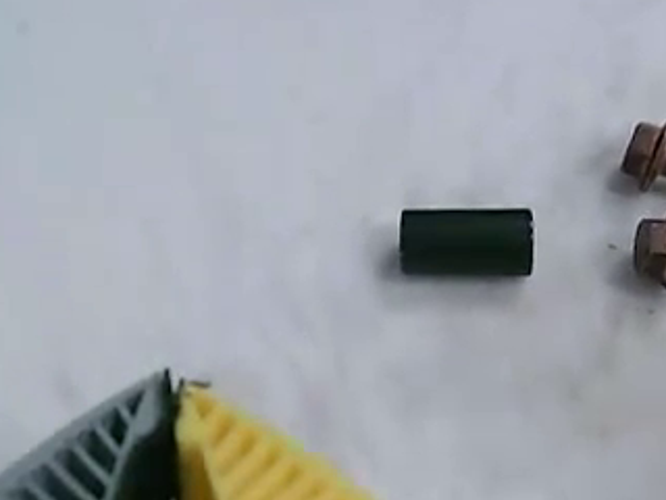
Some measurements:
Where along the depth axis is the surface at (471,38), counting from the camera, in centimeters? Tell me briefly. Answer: Looking through the camera, the surface at (471,38) is about 28.8 cm away.
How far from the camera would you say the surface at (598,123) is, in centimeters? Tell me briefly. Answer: The surface at (598,123) appears at a camera distance of 27.0 cm.
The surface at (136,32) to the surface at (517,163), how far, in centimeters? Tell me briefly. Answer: Taking depth into account, the surface at (136,32) and the surface at (517,163) are 12.6 cm apart.
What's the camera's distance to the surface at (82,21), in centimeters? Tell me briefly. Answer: The distance between the lens and the surface at (82,21) is 30.2 cm.
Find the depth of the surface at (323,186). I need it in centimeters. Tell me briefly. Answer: The surface at (323,186) sits 26.4 cm from the camera.
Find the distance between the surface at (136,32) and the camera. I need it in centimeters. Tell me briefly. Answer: The surface at (136,32) is at a depth of 29.8 cm.
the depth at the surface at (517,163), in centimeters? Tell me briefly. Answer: The surface at (517,163) appears at a camera distance of 26.5 cm.
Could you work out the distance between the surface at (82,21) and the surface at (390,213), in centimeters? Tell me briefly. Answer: The estimated distance from the surface at (390,213) to the surface at (82,21) is 12.4 cm.
